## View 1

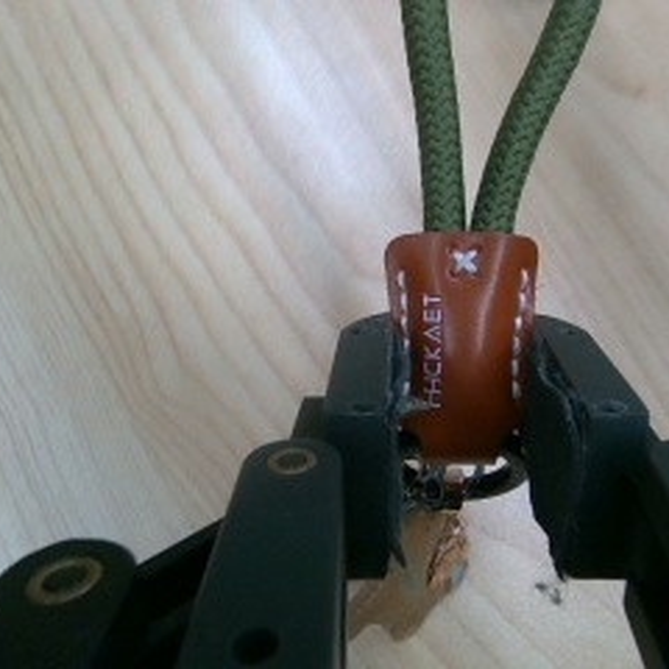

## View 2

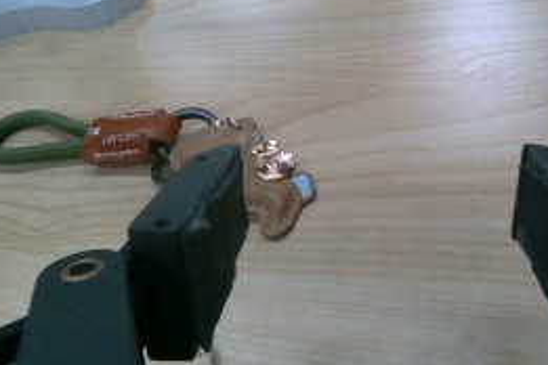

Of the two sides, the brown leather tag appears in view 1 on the right.
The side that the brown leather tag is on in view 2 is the left.
